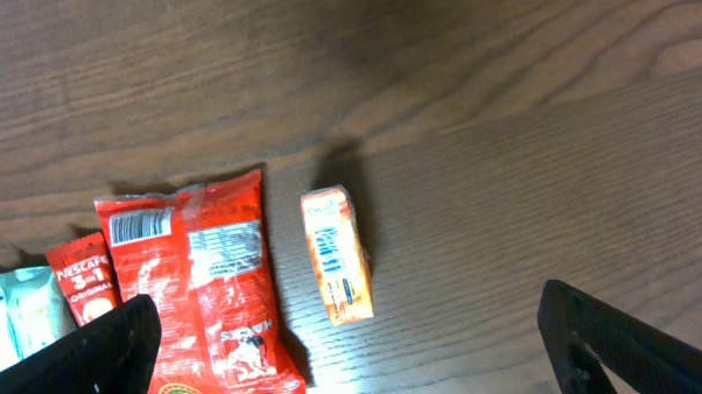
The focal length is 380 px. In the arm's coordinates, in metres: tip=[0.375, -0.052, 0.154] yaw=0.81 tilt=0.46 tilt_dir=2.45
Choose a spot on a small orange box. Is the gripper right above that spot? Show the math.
Small orange box: pixel (334, 243)
Going straight down, the gripper lands at: (347, 252)
Error right in the image ≈ -0.008 m
Error up in the image ≈ 0.005 m
Image right, in the arm's axes = (cos(yaw), sin(yaw)) = (cos(0.81), sin(0.81)) = (0.689, 0.724)
Image up, in the arm's axes = (-sin(yaw), cos(yaw)) = (-0.724, 0.689)
Move = error right * image right + error up * image up = -0.008 * (0.689, 0.724) + 0.005 * (-0.724, 0.689) = (-0.009, -0.002) m
New position = tip + move = (0.375, -0.052) + (-0.009, -0.002) = (0.366, -0.054) m
Distance to move = sqrt((-0.009)^2 + (-0.002)^2) = 0.009 m
Lined up (within 0.02 m)? 0.009 < 0.02, so yes
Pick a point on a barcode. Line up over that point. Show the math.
Barcode: pixel (137, 225)
Going straight down, the gripper lands at: (347, 252)
Error right in the image ≈ -0.133 m
Error up in the image ≈ 0.011 m
Image right, in the arm's axes = (cos(yaw), sin(yaw)) = (cos(0.81), sin(0.81)) = (0.689, 0.724)
Image up, in the arm's axes = (-sin(yaw), cos(yaw)) = (-0.724, 0.689)
Move = error right * image right + error up * image up = -0.133 * (0.689, 0.724) + 0.011 * (-0.724, 0.689) = (-0.100, -0.089) m
New position = tip + move = (0.375, -0.052) + (-0.100, -0.089) = (0.275, -0.141) m
Distance to move = sqrt((-0.100)^2 + (-0.089)^2) = 0.134 m
Lined up already (within 0.02 m)? 0.134 >= 0.02, so no
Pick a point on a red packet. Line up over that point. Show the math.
Red packet: pixel (79, 261)
Going straight down, the gripper lands at: (347, 252)
Error right in the image ≈ -0.178 m
Error up in the image ≈ -0.015 m
Image right, in the arm's axes = (cos(yaw), sin(yaw)) = (cos(0.81), sin(0.81)) = (0.689, 0.724)
Image up, in the arm's axes = (-sin(yaw), cos(yaw)) = (-0.724, 0.689)
Move = error right * image right + error up * image up = -0.178 * (0.689, 0.724) + (-0.015) * (-0.724, 0.689) = (-0.112, -0.139) m
New position = tip + move = (0.375, -0.052) + (-0.112, -0.139) = (0.263, -0.191) m
Distance to move = sqrt((-0.112)^2 + (-0.139)^2) = 0.179 m
Lined up already (within 0.02 m)? 0.179 >= 0.02, so no
